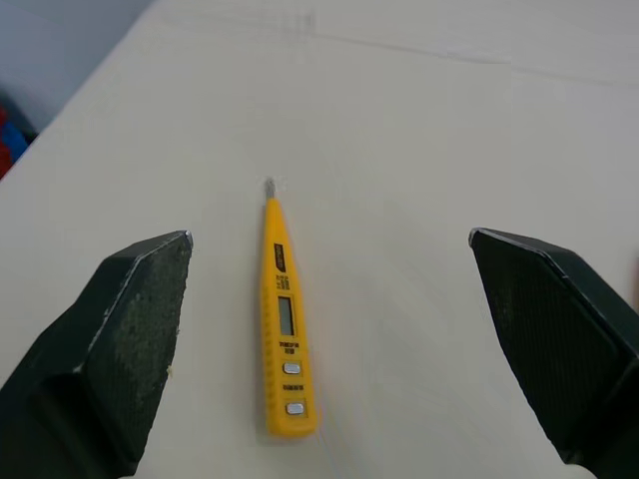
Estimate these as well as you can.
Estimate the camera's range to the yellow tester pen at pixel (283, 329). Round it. 16 cm.
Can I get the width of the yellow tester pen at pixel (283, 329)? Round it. 2 cm.
